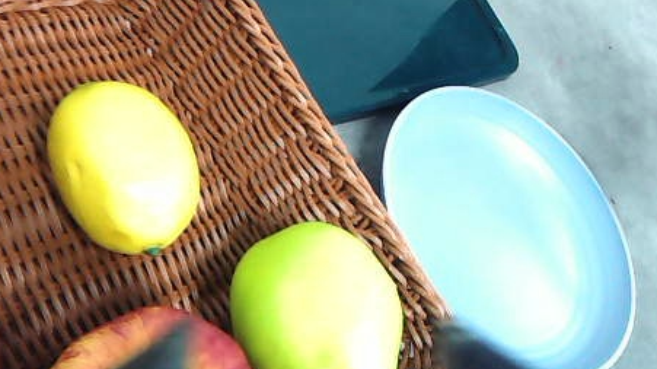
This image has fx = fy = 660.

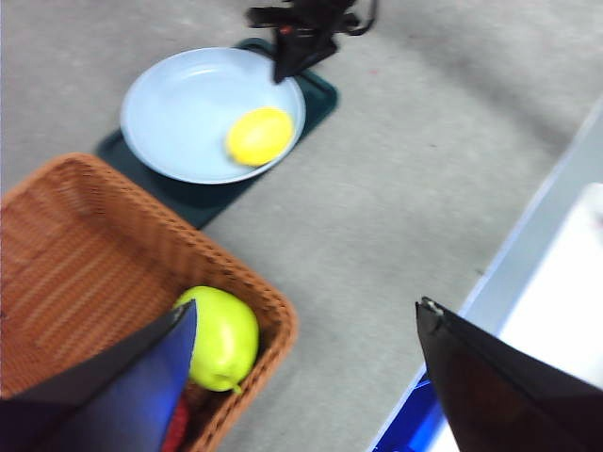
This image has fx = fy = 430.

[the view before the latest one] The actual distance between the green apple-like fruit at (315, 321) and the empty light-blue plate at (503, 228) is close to 23.1 centimetres.
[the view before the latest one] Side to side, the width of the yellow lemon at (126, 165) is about 5.6 centimetres.
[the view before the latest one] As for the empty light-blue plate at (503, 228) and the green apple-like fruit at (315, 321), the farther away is the empty light-blue plate.
